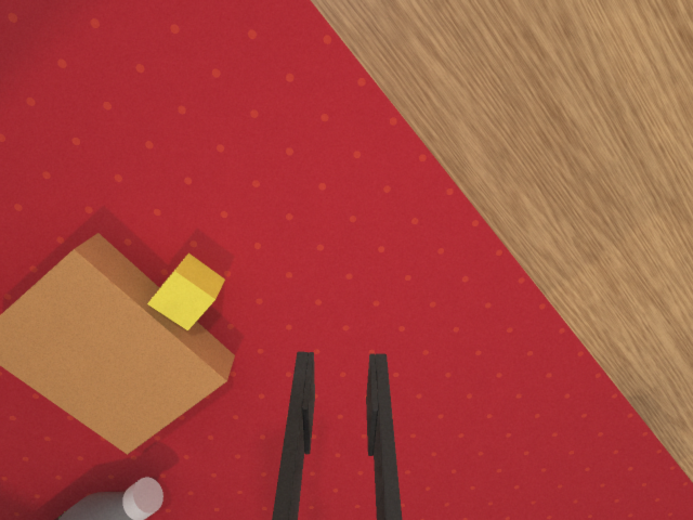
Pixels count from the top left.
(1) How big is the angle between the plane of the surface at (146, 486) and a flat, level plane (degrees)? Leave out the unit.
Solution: 90
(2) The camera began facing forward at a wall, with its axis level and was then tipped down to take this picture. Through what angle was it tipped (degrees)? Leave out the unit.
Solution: 67
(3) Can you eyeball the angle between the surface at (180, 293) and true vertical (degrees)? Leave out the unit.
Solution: 90
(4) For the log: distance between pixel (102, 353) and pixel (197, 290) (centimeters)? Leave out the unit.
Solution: 9
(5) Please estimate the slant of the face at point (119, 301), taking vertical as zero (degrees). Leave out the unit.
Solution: 90
